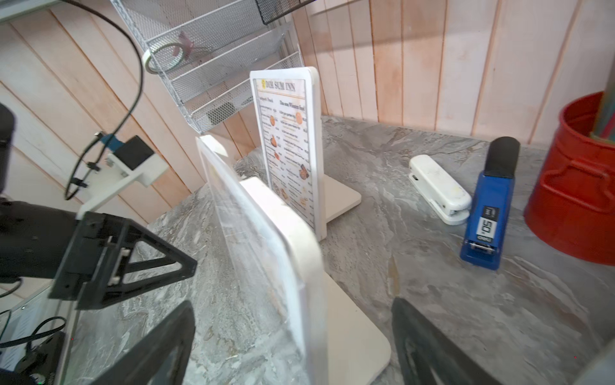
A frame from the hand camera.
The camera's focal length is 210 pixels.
Does the end effector need a leftward or rightward shift to align with the SPECIAL MENU sheet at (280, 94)?
Answer: left
How far to the left or right of where the gripper is pointing is the blue stapler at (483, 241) in cm? Leave out the unit. Positive means right.
Answer: 19.0
In the wrist camera's image, what's the vertical gap between the SPECIAL MENU sheet and the gripper's pointing direction in cm? Leave out the unit. Use signs: + is down.
Answer: -6.7
Compute the distance along the gripper's forward axis from the finger tips to the blue stapler. In cm, please. Leave out the unit.
Answer: 11.2
Given the gripper's current pointing direction, how far ahead of the fingertips is the SPECIAL MENU sheet in cm? Leave out the unit.
Answer: 23.6
